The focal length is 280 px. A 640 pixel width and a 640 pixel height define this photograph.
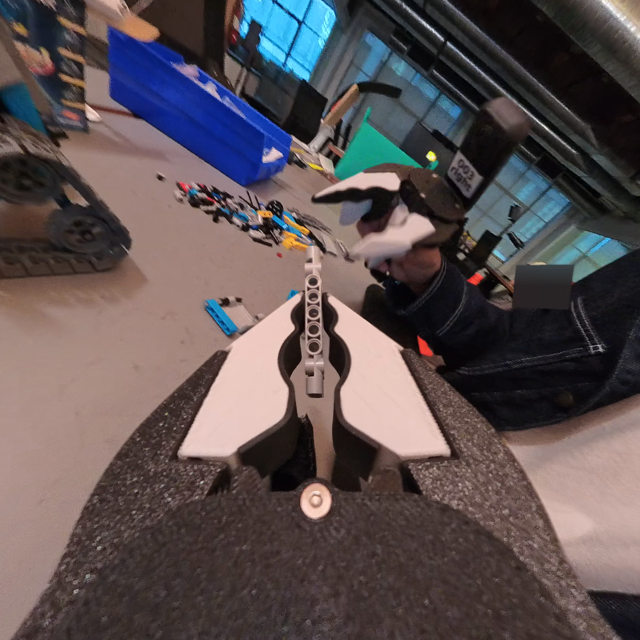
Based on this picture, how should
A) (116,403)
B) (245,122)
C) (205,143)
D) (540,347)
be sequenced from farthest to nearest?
(205,143) > (245,122) > (540,347) > (116,403)

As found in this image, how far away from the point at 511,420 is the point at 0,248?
18.70 inches

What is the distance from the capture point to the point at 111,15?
31.5 cm

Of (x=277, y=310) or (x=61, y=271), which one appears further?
(x=61, y=271)

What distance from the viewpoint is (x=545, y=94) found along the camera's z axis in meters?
3.84

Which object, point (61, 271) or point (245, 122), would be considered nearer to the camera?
point (61, 271)

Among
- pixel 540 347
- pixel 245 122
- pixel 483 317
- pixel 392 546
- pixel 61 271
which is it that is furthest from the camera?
pixel 245 122

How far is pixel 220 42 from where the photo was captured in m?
1.30

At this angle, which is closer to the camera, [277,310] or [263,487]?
[263,487]

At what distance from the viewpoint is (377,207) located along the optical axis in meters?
0.30

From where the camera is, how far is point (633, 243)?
4509 mm

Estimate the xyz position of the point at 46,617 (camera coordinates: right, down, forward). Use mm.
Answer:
(-41, 45, 41)

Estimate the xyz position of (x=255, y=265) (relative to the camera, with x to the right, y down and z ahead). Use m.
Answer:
(-0.083, -0.069, 0.351)

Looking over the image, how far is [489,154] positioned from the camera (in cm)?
24.6

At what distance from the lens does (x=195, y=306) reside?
24.4 centimetres

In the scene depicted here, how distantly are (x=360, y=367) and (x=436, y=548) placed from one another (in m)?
0.05

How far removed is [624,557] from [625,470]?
0.205 ft

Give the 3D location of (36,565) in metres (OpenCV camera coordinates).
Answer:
(-0.108, 0.093, 0.104)

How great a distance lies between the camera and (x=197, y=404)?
2.93 inches

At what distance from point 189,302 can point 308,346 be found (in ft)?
0.55

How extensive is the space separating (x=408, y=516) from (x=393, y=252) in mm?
228

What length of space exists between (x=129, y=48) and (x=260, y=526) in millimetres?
669

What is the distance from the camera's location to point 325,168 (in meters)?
1.33
